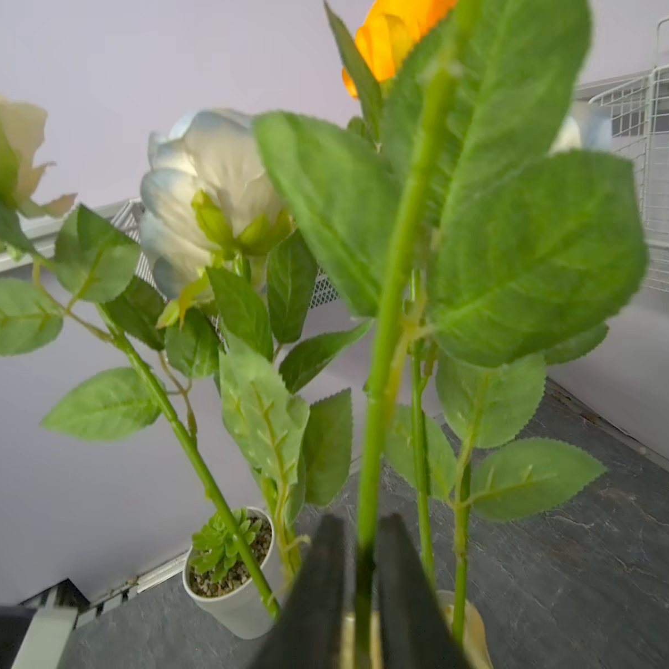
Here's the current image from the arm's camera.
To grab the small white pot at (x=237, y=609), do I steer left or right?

Left

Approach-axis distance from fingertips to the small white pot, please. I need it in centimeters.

13.4 centimetres

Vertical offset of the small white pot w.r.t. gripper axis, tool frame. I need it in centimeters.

Down: 27.9 centimetres

